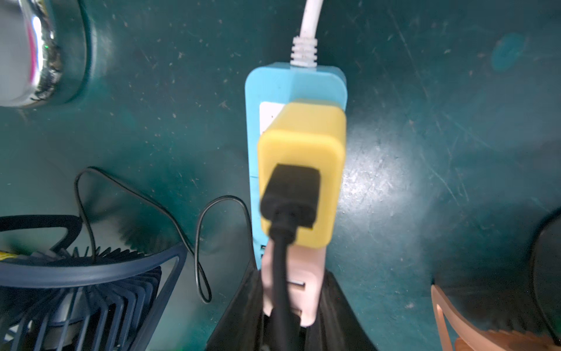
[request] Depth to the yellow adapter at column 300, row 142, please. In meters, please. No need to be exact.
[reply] Close to 0.06 meters.
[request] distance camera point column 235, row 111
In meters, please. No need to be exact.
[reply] That's 0.13 meters.
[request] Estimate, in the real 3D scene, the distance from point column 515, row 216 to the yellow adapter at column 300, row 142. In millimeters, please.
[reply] Roughly 167 millimeters in a straight line.
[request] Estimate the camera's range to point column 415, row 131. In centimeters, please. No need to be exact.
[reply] Close to 12 centimeters.
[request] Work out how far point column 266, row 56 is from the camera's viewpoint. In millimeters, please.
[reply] It's 116 millimeters away.
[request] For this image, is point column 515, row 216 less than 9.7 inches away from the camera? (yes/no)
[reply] Yes
